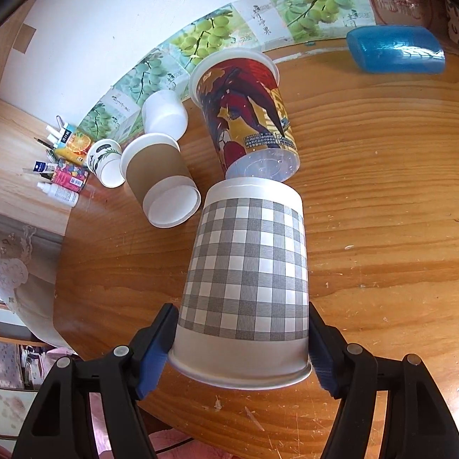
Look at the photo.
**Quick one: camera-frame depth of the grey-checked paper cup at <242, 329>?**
~0.072 m.

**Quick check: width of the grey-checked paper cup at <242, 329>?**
~0.052 m.

